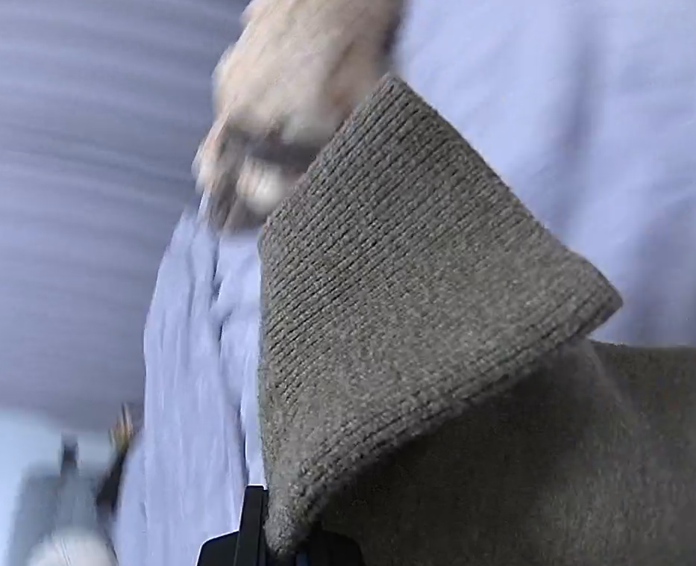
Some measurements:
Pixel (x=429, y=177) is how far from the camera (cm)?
Around 13.3 cm.

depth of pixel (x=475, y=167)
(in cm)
Around 12.7 cm.

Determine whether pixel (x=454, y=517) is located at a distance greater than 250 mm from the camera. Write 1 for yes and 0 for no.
0

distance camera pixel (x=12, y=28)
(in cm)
Depth: 111.9 cm.

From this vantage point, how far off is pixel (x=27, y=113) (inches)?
I'd say 50.4 in.

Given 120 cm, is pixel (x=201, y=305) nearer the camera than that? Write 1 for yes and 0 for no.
1

